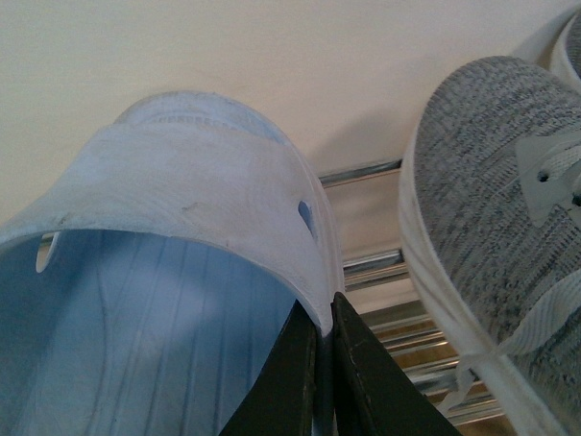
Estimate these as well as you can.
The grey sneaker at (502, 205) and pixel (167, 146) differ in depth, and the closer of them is pixel (167, 146).
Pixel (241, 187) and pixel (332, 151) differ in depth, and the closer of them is pixel (241, 187).
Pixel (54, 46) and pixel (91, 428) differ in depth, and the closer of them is pixel (91, 428).
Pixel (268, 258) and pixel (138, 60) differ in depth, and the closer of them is pixel (268, 258).
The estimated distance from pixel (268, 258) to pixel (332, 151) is 19.6 cm.
